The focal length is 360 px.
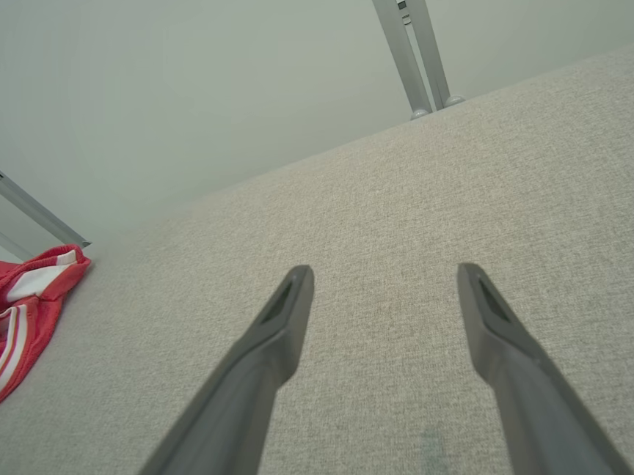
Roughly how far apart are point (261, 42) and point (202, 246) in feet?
1.48

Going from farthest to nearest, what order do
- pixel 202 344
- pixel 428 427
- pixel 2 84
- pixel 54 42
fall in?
pixel 2 84 > pixel 54 42 > pixel 202 344 > pixel 428 427

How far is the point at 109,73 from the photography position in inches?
29.84

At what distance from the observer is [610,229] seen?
17.5 cm

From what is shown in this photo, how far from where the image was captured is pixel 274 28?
0.65 metres

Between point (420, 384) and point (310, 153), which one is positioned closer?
point (420, 384)

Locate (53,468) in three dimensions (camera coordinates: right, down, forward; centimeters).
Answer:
(-18.8, 16.6, 27.5)

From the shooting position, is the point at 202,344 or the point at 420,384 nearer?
the point at 420,384

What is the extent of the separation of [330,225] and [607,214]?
19.4 cm

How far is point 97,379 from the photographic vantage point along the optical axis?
31.6 centimetres

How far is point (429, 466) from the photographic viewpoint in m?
0.15

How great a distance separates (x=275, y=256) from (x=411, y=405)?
173mm

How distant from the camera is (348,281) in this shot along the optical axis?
24.4 centimetres

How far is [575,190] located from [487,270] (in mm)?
80

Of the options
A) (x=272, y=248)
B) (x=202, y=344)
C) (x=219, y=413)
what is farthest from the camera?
(x=272, y=248)

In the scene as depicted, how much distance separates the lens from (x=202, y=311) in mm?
307

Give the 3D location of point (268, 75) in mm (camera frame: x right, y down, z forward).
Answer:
(-88, -304, 705)

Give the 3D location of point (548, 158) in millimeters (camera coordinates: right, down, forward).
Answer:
(163, -56, 235)

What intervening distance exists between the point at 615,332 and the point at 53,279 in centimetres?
54.4

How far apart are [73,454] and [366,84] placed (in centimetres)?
65.8

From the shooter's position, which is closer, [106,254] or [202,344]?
[202,344]

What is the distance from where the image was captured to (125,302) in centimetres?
38.4

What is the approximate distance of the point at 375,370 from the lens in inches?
7.51
